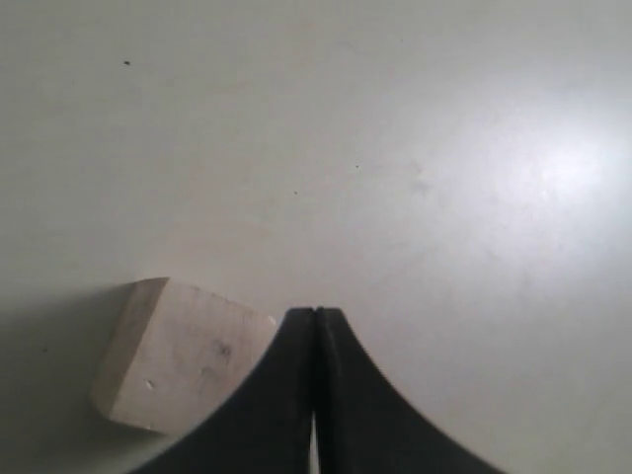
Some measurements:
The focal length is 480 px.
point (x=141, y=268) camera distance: 17.9 cm
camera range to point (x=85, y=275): 16.8 cm
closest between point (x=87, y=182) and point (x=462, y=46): point (x=87, y=182)
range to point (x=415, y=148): 26.9 cm
